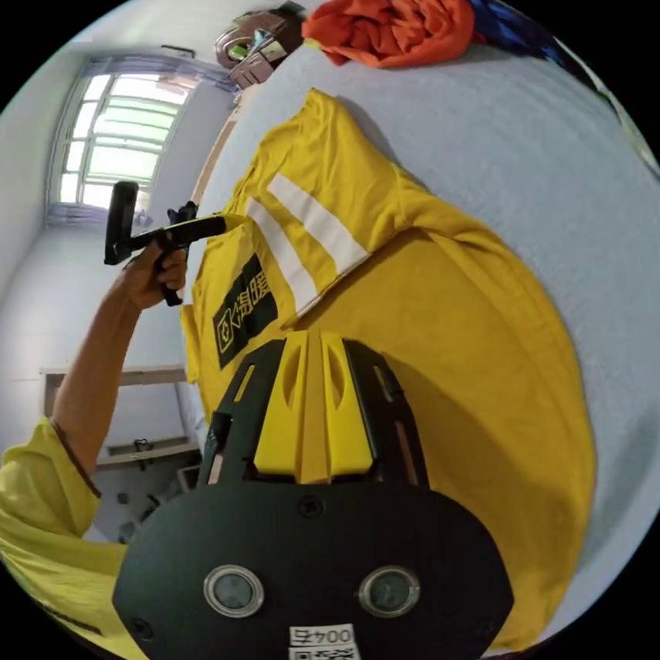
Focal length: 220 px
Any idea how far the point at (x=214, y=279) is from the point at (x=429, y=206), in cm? around 50.4 centimetres
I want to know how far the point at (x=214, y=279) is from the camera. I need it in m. around 0.487 metres
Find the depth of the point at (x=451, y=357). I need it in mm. around 147 millimetres
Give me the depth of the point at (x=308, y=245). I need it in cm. around 24.9 centimetres
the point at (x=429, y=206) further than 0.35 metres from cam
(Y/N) N
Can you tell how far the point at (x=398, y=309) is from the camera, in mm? around 178 millimetres
